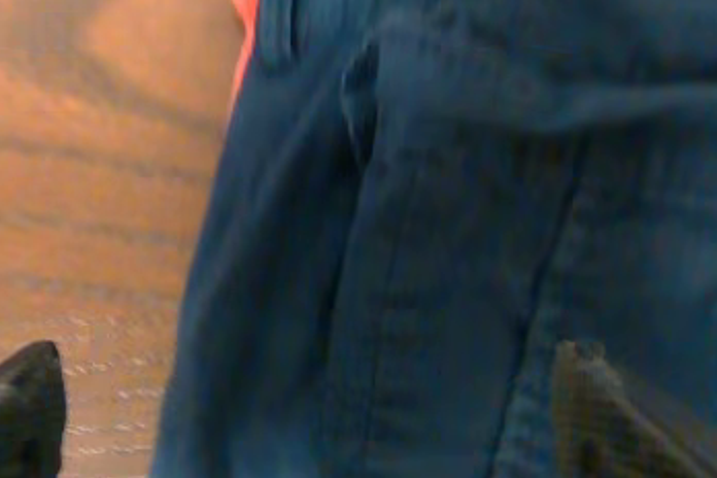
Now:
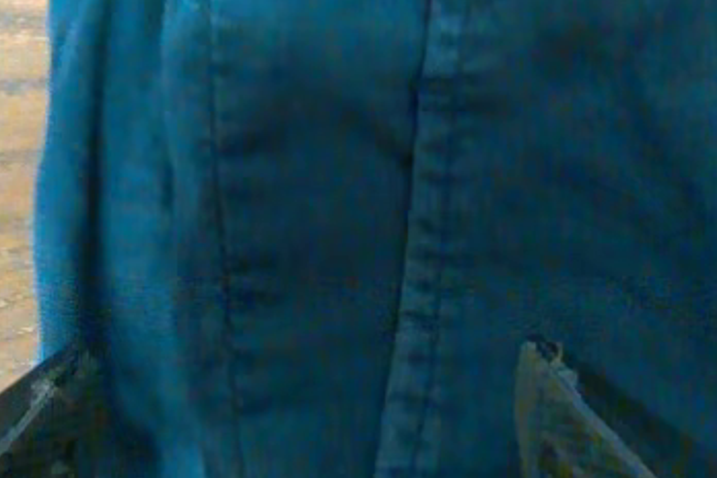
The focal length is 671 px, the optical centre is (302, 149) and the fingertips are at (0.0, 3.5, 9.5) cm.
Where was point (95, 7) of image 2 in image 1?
[295, 159]
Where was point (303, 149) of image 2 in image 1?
[450, 312]
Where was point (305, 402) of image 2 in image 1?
out of view
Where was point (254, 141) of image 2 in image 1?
[415, 299]
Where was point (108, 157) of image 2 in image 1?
[276, 281]
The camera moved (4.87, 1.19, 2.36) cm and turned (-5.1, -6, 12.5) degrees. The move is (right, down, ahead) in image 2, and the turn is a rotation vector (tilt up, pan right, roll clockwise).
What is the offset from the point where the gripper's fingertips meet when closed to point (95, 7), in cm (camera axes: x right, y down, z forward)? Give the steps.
Same point in image 1: (295, 159)
Lens distortion: small
With the camera's turn undone = (295, 159) rotated by (5.1, 6, -12.5) degrees = (361, 93)
Shift in x = 361 - 95 = 266 px
Pixels from centre = 361 - 302 = 59 px
Depth = (focal length * move right - pixels from centre * move ahead) / shift = (671 * 4.87 - 59 * 2.36) / 266 = (3267.77 - 139.24) / 266 = 3128.53 / 266 = 11.8 cm
Right of the camera = (x - centre x) * depth / focal length = (95 - 302) * 11.8 / 671 = -3.6 cm
Down from the camera = (y - centre y) * depth / focal length = (7 - 149) * 11.8 / 671 = -2.5 cm
From the fingertips = (right, down, depth) - fingertips = (-3.6, -2.5, 11.8) - (0.0, 3.5, 9.5) = (-3.6, -6.0, 2.3) cm
Between the fingers? no
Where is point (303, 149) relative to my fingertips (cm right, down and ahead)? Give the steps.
Same point in image 1: (450, 312)
Lens distortion: small
With the camera's turn undone = (450, 312) rotated by (5.1, 6, -12.5) degrees = (549, 211)
Shift in x = 549 - 303 = 246 px
Pixels from centre = 549 - 302 = 247 px
Depth = (focal length * move right - pixels from centre * move ahead) / shift = (671 * 4.87 - 247 * 2.36) / 246 = (3267.77 - 582.92) / 246 = 2684.85 / 246 = 10.9 cm
Right of the camera = (x - centre x) * depth / focal length = (303 - 302) * 10.9 / 671 = 0.0 cm
Down from the camera = (y - centre y) * depth / focal length = (149 - 149) * 10.9 / 671 = 0.0 cm
From the fingertips = (right, down, depth) - fingertips = (0.0, 0.0, 10.9) - (0.0, 3.5, 9.5) = (0.0, -3.5, 1.4) cm
Between the fingers? no
